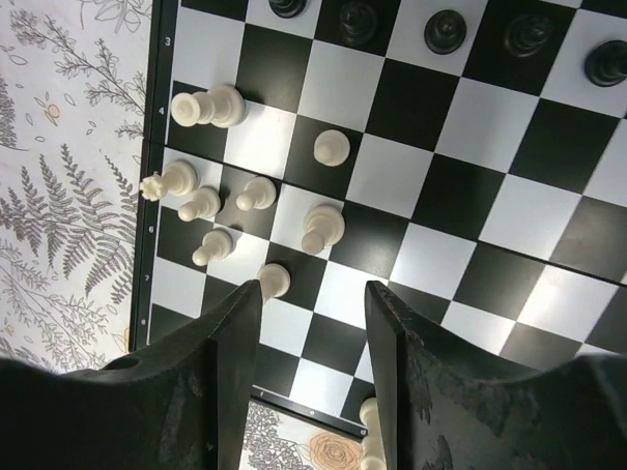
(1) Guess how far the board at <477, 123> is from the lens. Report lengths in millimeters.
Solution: 167 mm.
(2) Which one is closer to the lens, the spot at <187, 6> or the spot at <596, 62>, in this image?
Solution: The spot at <596, 62>.
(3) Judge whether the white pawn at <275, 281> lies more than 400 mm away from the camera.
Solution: No.
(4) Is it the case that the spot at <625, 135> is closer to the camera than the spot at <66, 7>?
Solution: Yes.
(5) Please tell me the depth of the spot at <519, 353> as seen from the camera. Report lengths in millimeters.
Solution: 196 mm.
